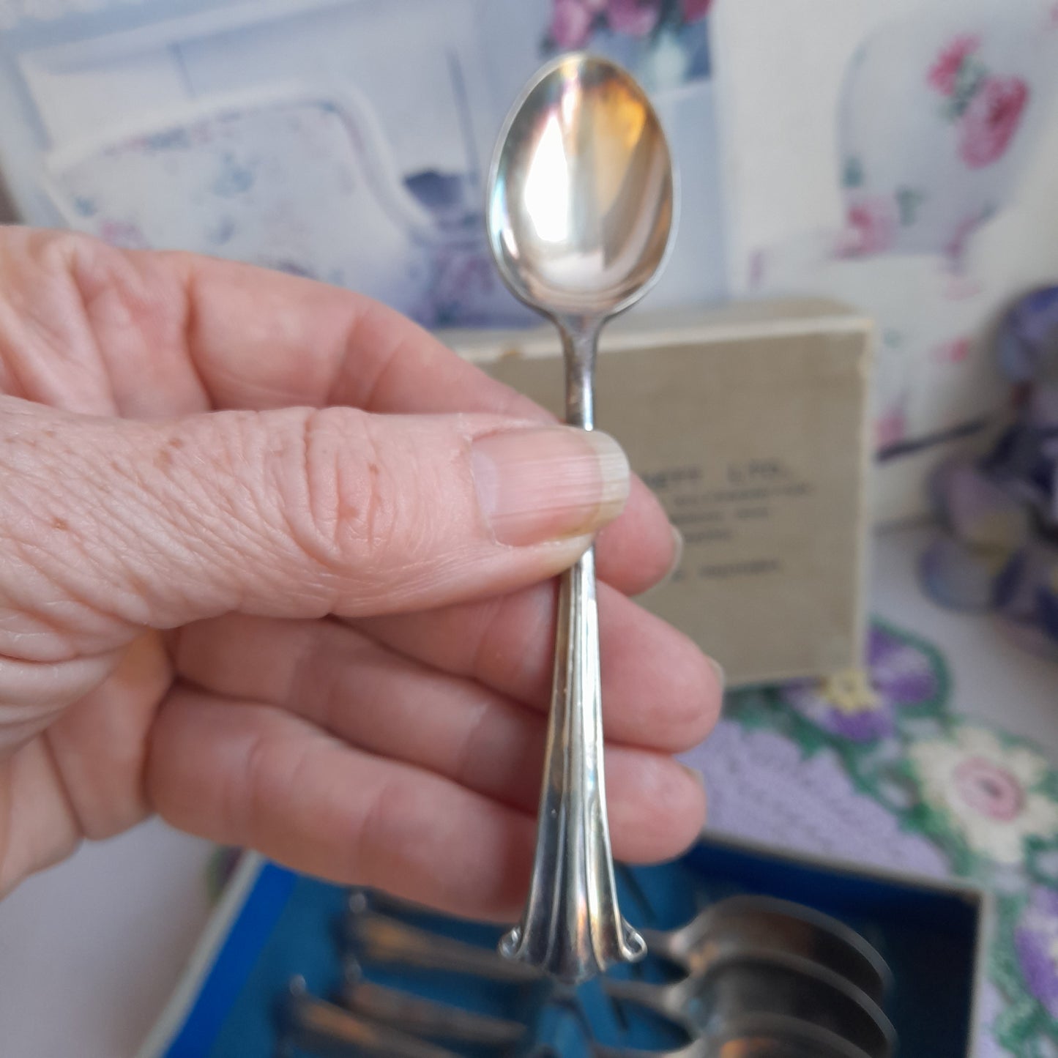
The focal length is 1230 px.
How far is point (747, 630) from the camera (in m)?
0.168
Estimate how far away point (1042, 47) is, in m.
0.157
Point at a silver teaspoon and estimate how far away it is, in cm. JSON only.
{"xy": [575, 276], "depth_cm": 14.4}
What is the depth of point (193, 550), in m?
0.110
